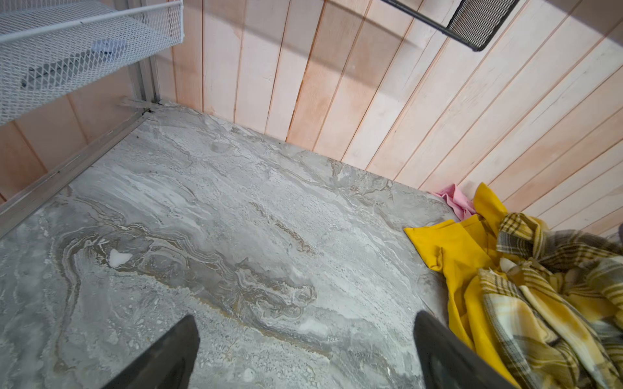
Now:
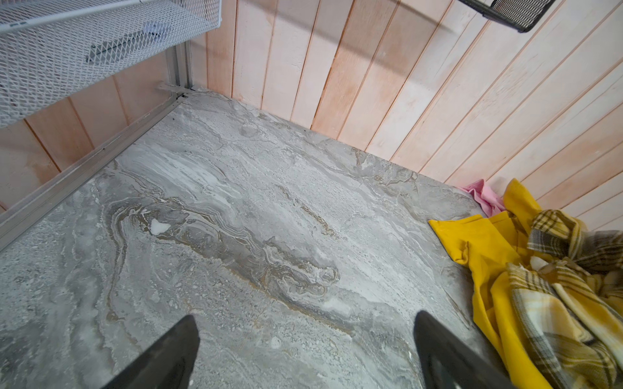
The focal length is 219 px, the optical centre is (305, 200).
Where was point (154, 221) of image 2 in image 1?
[113, 251]
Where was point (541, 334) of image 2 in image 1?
[511, 337]
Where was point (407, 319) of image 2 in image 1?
[385, 333]
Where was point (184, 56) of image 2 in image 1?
[149, 70]
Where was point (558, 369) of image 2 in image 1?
[528, 371]
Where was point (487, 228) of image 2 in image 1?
[460, 232]
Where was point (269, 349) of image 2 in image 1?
[241, 383]
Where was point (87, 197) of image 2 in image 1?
[34, 230]
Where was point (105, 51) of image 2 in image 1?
[47, 73]
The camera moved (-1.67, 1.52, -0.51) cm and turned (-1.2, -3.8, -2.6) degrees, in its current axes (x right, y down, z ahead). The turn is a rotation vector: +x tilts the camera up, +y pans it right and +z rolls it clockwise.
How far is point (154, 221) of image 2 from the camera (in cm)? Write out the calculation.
In image 1: (113, 251)
Lens distortion: small
Corrected for the turn = (113, 251) rotated by (1.2, 3.8, 2.6) degrees = (136, 236)
Shift in x = 136 - 154 = -18 px
Pixels from centre = 136 - 305 = -169 px
Depth = (focal length * move right - pixels from centre * move ahead) / shift = (219 * (-1.67) - (-169) * (-0.51)) / (-18) = (-365.73 - 86.19) / (-18) = -451.92 / (-18) = 25.1 cm
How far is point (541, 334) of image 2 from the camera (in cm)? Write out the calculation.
In image 1: (511, 337)
Lens distortion: small, but non-square pixels can throw off triangulation
Depth ~ 25.1 cm
